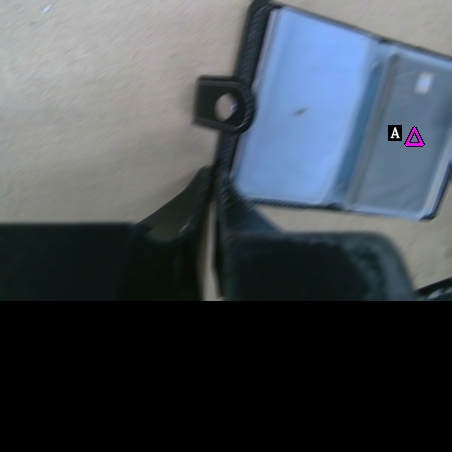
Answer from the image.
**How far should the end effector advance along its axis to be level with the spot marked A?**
1.0 in

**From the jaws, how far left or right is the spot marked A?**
right: 4.5 in

